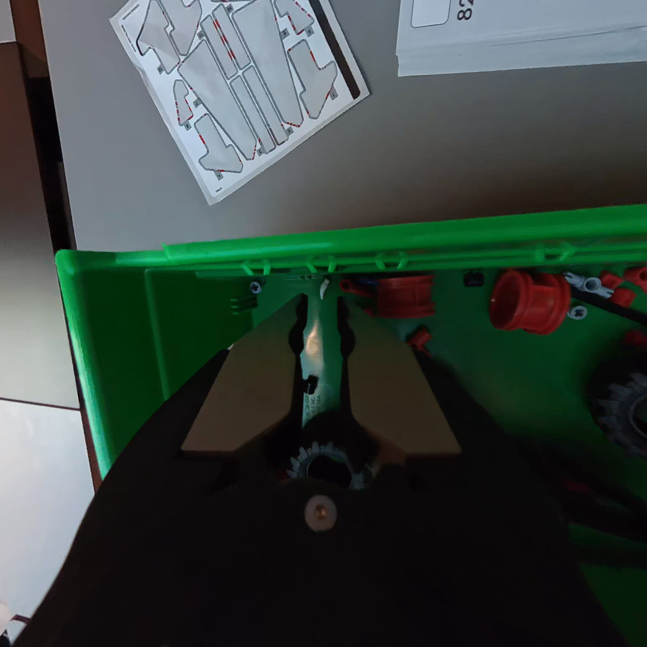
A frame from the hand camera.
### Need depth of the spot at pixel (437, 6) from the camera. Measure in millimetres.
130 millimeters

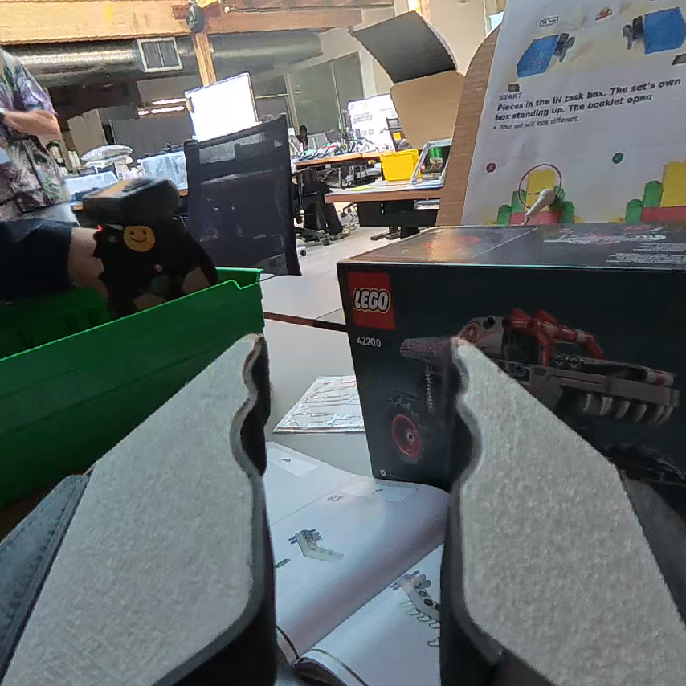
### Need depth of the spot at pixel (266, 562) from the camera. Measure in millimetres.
78 millimeters

